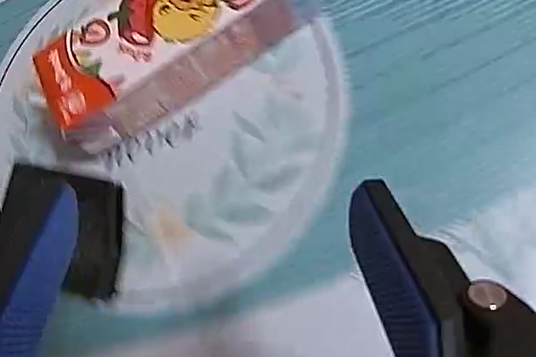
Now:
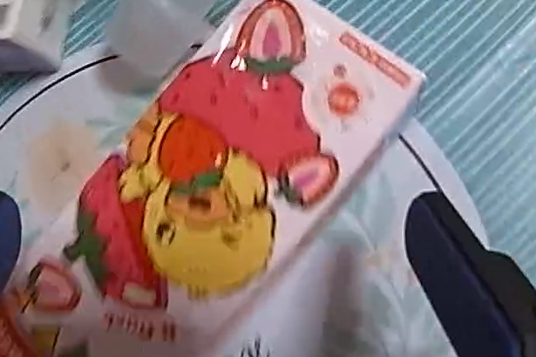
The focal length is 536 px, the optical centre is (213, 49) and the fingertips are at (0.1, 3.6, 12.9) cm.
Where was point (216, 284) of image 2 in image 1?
[179, 36]
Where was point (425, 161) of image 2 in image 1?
[324, 37]
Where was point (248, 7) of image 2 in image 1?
out of view
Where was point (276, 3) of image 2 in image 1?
out of view
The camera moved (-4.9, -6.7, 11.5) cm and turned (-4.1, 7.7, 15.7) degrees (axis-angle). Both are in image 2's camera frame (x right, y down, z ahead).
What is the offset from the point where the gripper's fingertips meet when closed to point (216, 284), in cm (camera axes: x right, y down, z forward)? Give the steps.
In image 1: (179, 36)
Lens distortion: noticeable, but triangulation still works here
With the camera's turn undone = (179, 36) rotated by (4.1, -7.7, -15.7) degrees = (99, 17)
Disparity in y = 17 − 284 = -267 px
Pixels from centre = 17 − 49 = -32 px
Depth = (focal length × move down − pixels from centre × move ahead) ÷ disparity = (536 × (-6.7) − (-32) × 11.5) ÷ (-267) = (-3591.2 − (-368)) ÷ (-267) = -3223.2 ÷ (-267) = 12.1 cm
Right of the camera ≈ 0.1 cm
Down from the camera ≈ 5.7 cm
Offset = (right, down, depth) − fingertips = (0.1, 5.7, 12.1) − (0.1, 3.6, 12.9) = (0.0, 2.1, -0.8) cm
Between the fingers? maybe
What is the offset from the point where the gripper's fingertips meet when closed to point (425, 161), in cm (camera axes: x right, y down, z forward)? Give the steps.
In image 1: (324, 37)
Lens distortion: noticeable, but triangulation still works here
With the camera's turn undone = (324, 37) rotated by (4.1, -7.7, -15.7) degrees = (239, -20)
Disparity in x = 239 − 425 = -186 px
Pixels from centre = 239 − 213 = 26 px
Depth = (focal length × move right − pixels from centre × move ahead) ÷ disparity = (536 × (-4.9) − 26 × 11.5) ÷ (-186) = (-2626.4 − 299) ÷ (-186) = -2925.4 ÷ (-186) = 15.7 cm
Right of the camera ≈ 6.7 cm
Down from the camera ≈ 3.6 cm
Offset = (right, down, depth) − fingertips = (6.7, 3.6, 15.7) − (0.1, 3.6, 12.9) = (6.6, 0.0, 2.8) cm
Between the fingers? no
